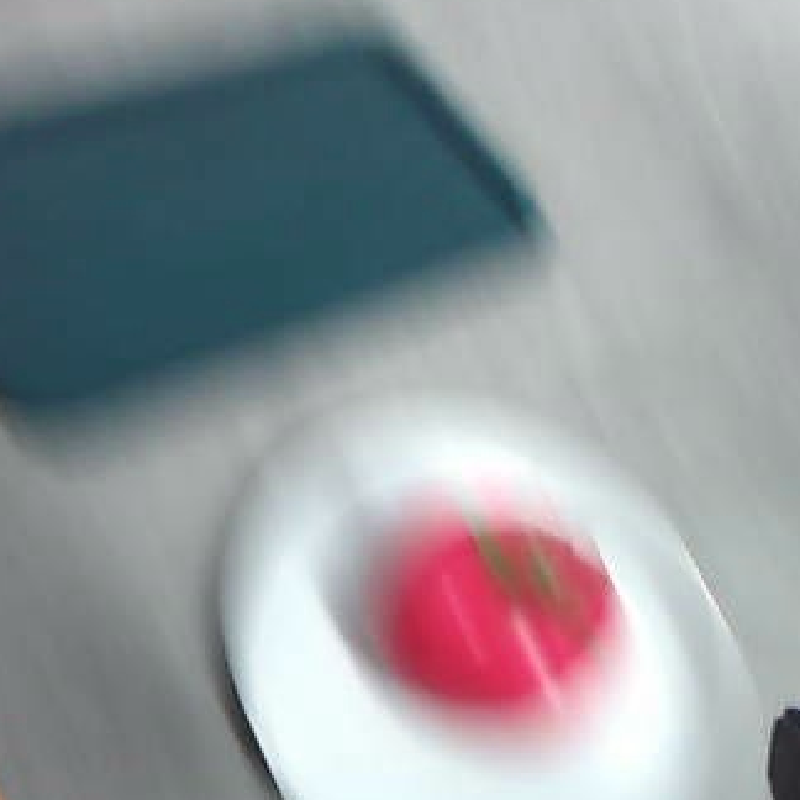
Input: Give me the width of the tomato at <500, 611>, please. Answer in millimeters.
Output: 79 mm
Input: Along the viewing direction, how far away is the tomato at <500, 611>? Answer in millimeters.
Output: 356 mm
